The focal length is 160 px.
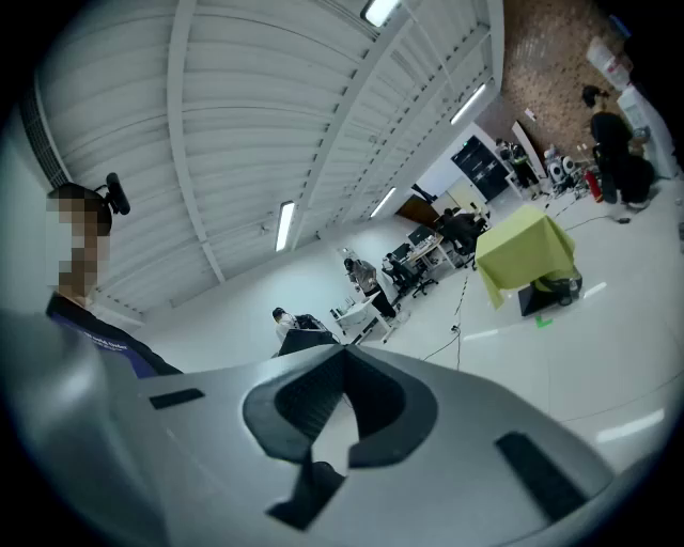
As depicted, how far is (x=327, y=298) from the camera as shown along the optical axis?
12.146ft

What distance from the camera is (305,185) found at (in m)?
2.479

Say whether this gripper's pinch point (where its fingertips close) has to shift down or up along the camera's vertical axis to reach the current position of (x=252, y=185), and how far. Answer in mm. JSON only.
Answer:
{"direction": "up", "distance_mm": 1140}

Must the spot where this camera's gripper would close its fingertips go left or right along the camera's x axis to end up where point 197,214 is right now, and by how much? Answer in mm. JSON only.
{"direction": "left", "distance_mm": 1685}

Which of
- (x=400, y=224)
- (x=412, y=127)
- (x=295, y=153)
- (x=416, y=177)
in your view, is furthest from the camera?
(x=400, y=224)

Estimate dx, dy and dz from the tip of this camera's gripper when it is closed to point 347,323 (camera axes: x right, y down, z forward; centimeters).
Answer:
(9.8, 113.9, 329.5)

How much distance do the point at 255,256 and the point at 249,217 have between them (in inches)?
47.24

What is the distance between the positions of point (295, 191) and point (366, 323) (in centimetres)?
323.3

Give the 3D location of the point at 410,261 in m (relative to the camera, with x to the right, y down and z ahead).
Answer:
(1.715, -0.185, 3.938)

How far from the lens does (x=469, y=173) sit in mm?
6255

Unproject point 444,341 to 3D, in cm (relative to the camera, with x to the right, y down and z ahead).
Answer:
(115.3, 83.9, 158.9)

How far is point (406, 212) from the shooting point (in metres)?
6.444

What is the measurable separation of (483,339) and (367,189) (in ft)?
13.583

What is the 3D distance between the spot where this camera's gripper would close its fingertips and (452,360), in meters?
1.755

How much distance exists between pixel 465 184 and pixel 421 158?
2626 millimetres

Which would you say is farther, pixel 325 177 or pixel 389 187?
pixel 389 187

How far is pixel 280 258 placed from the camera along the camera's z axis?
3.696 m

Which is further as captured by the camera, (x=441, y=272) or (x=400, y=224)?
(x=400, y=224)

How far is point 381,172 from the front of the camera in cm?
369.4

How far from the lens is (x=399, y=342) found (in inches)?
91.66

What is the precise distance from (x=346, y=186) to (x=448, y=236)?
2331 millimetres

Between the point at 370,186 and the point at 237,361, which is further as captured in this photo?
the point at 370,186

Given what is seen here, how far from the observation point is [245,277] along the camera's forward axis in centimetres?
315.3

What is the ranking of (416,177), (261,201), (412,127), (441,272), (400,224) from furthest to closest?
1. (400,224)
2. (416,177)
3. (441,272)
4. (412,127)
5. (261,201)

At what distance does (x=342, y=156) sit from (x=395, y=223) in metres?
4.377

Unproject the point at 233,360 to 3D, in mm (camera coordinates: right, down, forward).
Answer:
(-1988, 1666, 2349)

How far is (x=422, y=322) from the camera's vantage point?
2374 millimetres
